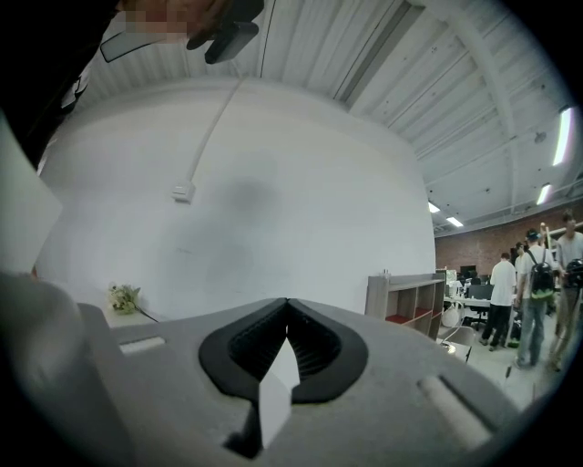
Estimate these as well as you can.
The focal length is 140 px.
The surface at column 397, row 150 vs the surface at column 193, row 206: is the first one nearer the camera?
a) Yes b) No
b
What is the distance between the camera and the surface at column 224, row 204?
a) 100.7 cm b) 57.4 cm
b
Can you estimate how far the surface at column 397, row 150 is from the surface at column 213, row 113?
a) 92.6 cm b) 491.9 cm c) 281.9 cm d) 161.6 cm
d
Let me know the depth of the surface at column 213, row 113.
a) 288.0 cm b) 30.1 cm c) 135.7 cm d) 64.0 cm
d
